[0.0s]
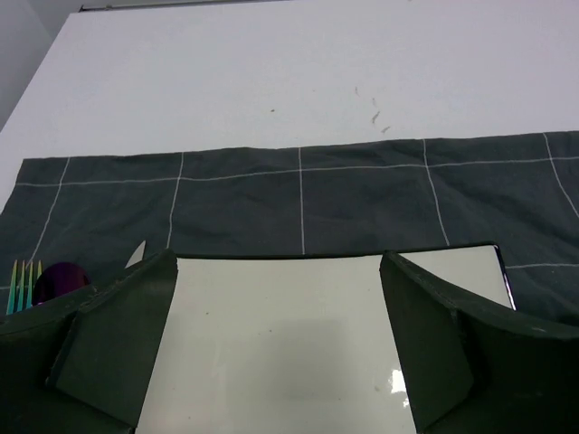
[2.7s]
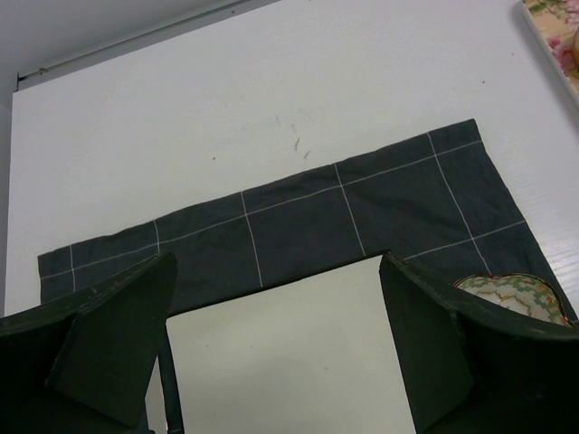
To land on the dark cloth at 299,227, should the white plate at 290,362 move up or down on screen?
up
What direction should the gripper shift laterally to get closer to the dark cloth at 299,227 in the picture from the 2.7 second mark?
right
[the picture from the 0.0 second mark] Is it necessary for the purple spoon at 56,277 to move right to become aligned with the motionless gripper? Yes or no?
yes
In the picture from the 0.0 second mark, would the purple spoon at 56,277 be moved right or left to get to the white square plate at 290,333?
right
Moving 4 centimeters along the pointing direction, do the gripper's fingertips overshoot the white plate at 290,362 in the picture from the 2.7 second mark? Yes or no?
yes
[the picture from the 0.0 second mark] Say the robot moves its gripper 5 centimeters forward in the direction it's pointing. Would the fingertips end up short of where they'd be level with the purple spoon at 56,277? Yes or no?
no
